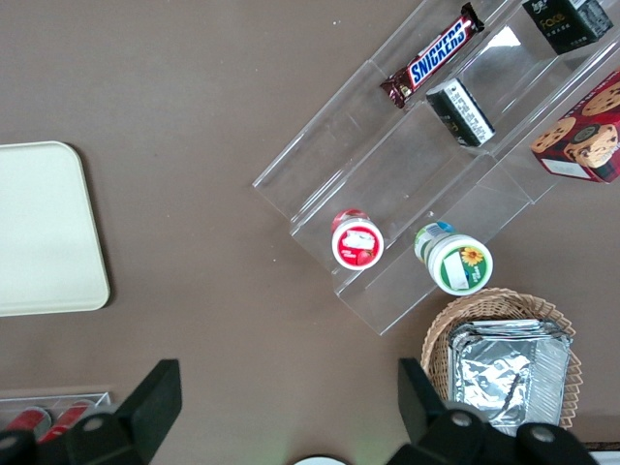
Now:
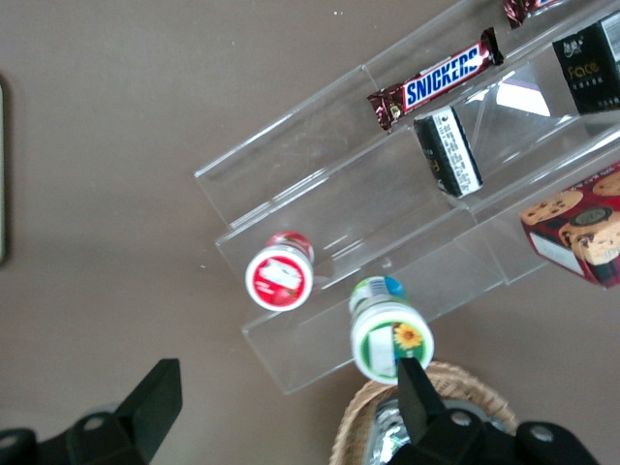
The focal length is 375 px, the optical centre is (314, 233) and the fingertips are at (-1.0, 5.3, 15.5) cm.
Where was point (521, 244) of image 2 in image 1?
[536, 169]
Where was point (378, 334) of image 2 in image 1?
[450, 259]
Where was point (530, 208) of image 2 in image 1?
[537, 140]
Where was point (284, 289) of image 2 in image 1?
[363, 250]
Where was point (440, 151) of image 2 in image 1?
[456, 115]
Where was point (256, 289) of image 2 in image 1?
[342, 256]
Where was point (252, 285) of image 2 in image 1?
[338, 254]
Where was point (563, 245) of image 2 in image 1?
[569, 160]
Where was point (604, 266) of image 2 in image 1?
[603, 167]
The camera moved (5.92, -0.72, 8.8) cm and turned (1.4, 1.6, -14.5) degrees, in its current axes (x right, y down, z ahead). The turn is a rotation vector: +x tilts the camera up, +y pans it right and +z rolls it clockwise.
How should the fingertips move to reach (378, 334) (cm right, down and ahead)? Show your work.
Same point in image 1: (450, 259)
Lens distortion: small
With the camera's turn undone = (450, 259) rotated by (-1.4, -1.6, 14.5) degrees = (427, 300)
Shift in x = 427 − 378 = 49 px
Pixels from centre = 427 − 314 = 113 px
Depth = (focal length × move right − pixels from centre × move ahead) ÷ shift = (375 × 5.92 − 113 × 8.8) ÷ 49 = (2220 − 994.4) ÷ 49 = 1225.6 ÷ 49 = 25.0 cm
Right of the camera = (x − centre x) × depth ÷ focal length = (378 − 314) × 25.0 ÷ 375 = 4.3 cm
Down from the camera = (y − centre y) × depth ÷ focal length = (334 − 233) × 25.0 ÷ 375 = 6.7 cm
Offset = (right, down, depth) − fingertips = (4.3, 6.7, 25.0) − (-1.0, 5.3, 15.5) = (5.3, 1.4, 9.5) cm
If I closed now, would that point be between the fingertips? no
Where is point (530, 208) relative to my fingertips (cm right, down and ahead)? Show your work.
Same point in image 1: (537, 140)
Lens distortion: small
With the camera's turn undone = (537, 140) rotated by (-1.4, -1.6, 14.5) degrees = (537, 207)
Shift in x = 537 − 530 = 7 px, too small to triangulate
Estimated depth ≈ 30.4 cm
Right of the camera ≈ 17.7 cm
Down from the camera ≈ -2.0 cm
Offset = (right, down, depth) − fingertips = (17.7, -2.0, 30.4) − (-1.0, 5.3, 15.5) = (18.7, -7.3, 14.9) cm
If I closed now, would that point be between the fingertips? no
